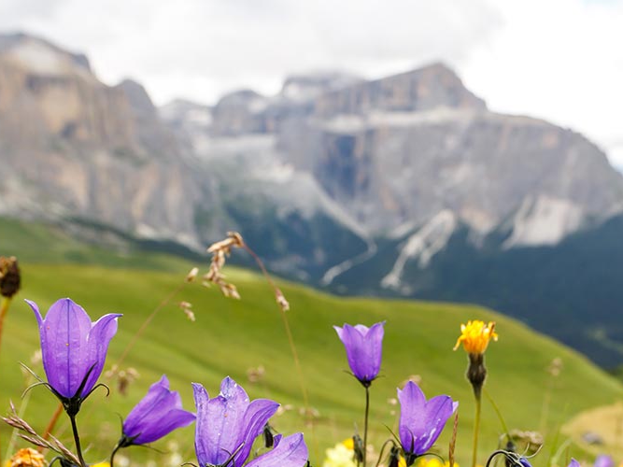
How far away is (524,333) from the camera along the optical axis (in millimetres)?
75584

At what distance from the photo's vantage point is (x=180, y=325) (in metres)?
58.5

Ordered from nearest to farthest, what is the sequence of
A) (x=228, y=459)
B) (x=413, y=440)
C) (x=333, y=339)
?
(x=228, y=459) < (x=413, y=440) < (x=333, y=339)

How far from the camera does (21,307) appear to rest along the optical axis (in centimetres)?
5196

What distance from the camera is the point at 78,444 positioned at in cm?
122

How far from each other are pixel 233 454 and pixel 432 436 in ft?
2.28

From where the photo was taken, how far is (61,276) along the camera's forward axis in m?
69.0

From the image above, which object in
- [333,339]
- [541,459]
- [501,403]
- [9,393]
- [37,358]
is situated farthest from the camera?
[333,339]

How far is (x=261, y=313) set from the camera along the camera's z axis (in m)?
68.8

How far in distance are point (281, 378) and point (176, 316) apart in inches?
567

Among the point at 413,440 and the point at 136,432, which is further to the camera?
the point at 413,440

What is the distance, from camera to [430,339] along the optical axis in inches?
2701

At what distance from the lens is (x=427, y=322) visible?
248 feet

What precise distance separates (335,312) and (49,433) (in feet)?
235

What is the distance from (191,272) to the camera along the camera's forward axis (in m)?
3.09

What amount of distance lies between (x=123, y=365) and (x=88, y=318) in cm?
3588

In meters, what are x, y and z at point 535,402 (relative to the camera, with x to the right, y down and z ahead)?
(19.67, 14.81, 57.85)

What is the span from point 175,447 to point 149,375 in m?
30.5

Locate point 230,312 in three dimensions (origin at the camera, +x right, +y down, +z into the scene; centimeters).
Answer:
(-788, 779, 6769)

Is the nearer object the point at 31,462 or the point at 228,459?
the point at 228,459

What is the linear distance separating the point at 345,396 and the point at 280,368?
7471 mm

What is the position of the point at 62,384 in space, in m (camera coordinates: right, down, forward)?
(-0.51, 0.31, 1.44)

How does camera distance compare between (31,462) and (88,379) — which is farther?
(31,462)
